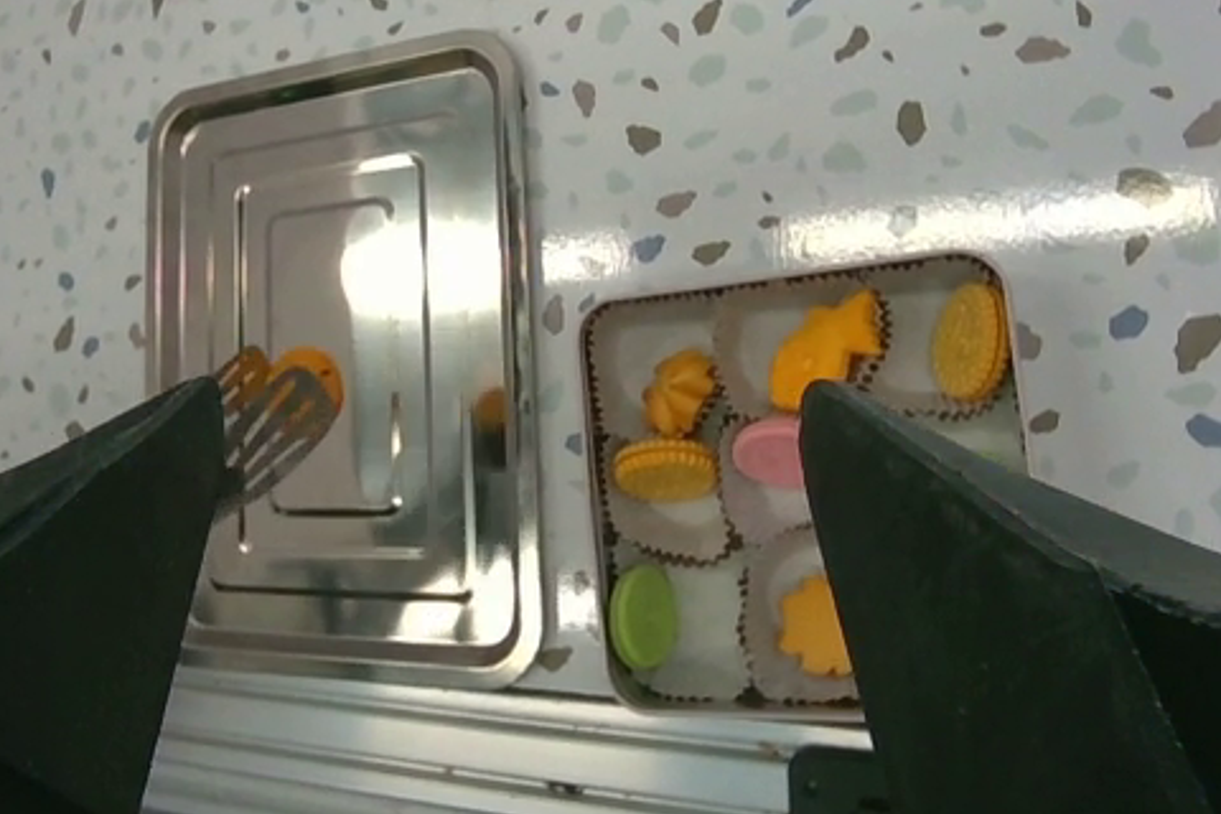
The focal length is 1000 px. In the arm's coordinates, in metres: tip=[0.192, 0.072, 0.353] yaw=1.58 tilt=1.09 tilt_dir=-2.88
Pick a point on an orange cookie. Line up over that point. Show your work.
Orange cookie: pixel (970, 331)
Going straight down, the gripper lands at: (831, 430)
Offset right in the picture ≈ 0.061 m
Offset up in the picture ≈ 0.038 m
Picture right, in the arm's axes = (cos(yaw), sin(yaw)) = (cos(1.58), sin(1.58)) = (-0.009, 1.000)
Picture up, in the arm's axes = (-sin(yaw), cos(yaw)) = (-1.000, -0.009)
Move = offset right × picture right + offset up × picture up = 0.061 × (-0.009, 1.000) + 0.038 × (-1.000, -0.009) = (-0.039, 0.061) m
Target = tip + move = (0.192, 0.072) + (-0.039, 0.061) = (0.153, 0.133) m
Length of the move = √((-0.039)² + 0.061²) = 0.072 m
Lined up before moving (within 0.02 m)? 0.072 ≥ 0.02, so no
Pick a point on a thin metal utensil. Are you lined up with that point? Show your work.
Thin metal utensil: pixel (281, 415)
Going straight down, the gripper lands at: (831, 430)
Offset right in the picture ≈ -0.227 m
Offset up in the picture ≈ 0.005 m
Picture right, in the arm's axes = (cos(yaw), sin(yaw)) = (cos(1.58), sin(1.58)) = (-0.009, 1.000)
Picture up, in the arm's axes = (-sin(yaw), cos(yaw)) = (-1.000, -0.009)
Move = offset right × picture right + offset up × picture up = -0.227 × (-0.009, 1.000) + 0.005 × (-1.000, -0.009) = (-0.003, -0.227) m
Target = tip + move = (0.192, 0.072) + (-0.003, -0.227) = (0.189, -0.155) m
Length of the move = √((-0.003)² + (-0.227)²) = 0.227 m
Lined up (within 0.02 m)? 0.227 ≥ 0.02, so no
